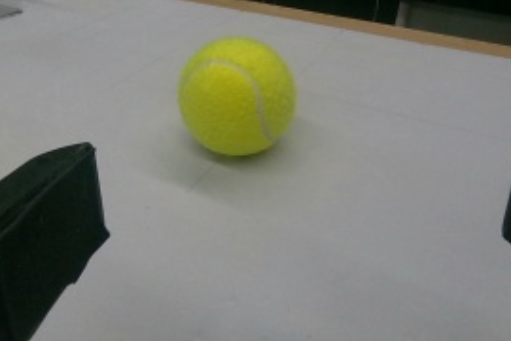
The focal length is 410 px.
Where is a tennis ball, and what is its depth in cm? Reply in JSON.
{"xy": [237, 97], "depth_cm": 20.6}
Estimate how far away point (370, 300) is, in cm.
16.9
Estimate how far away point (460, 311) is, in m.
0.166
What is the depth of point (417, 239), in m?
0.197
